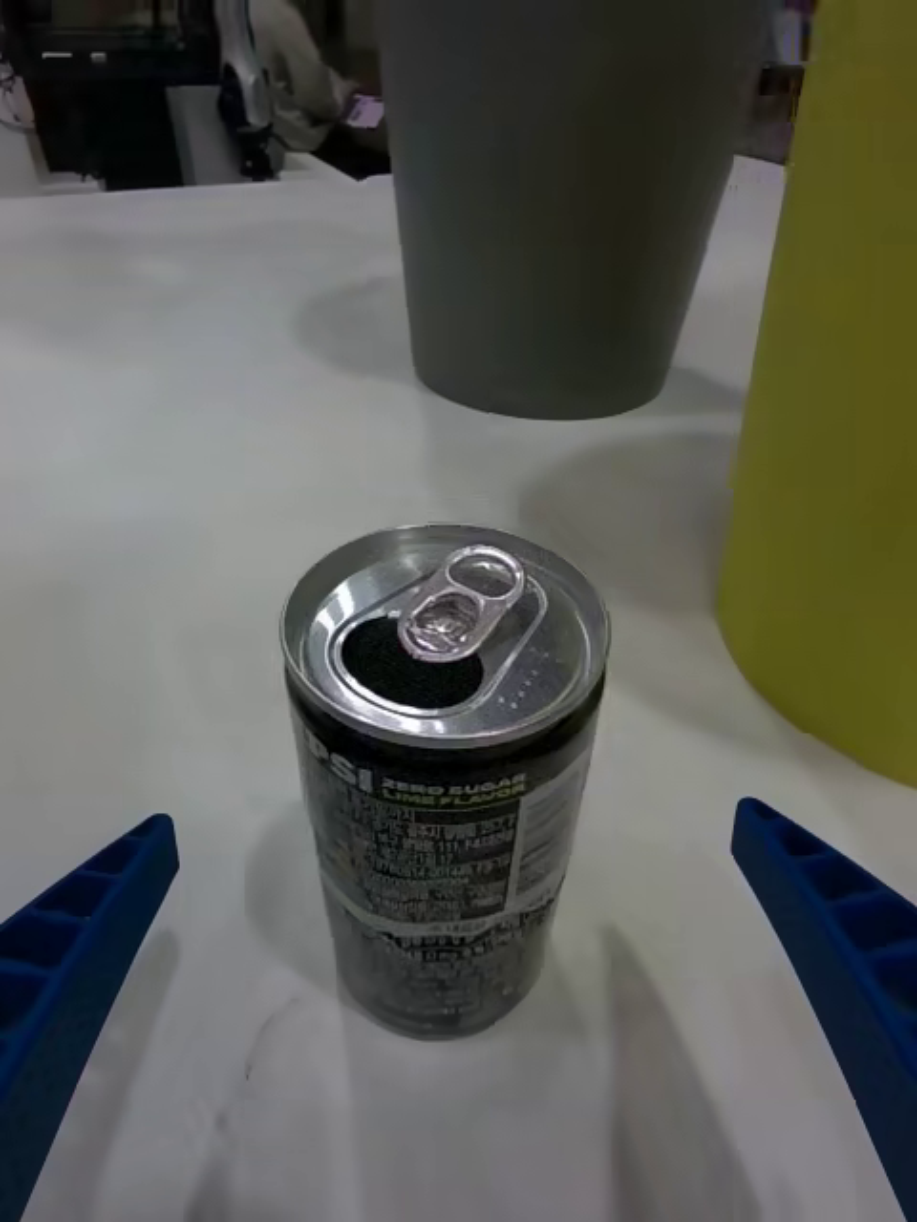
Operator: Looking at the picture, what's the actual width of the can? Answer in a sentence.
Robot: That'd be about 0.049 meters.
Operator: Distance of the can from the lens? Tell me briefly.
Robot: Roughly 0.105 meters from the viewpoint.
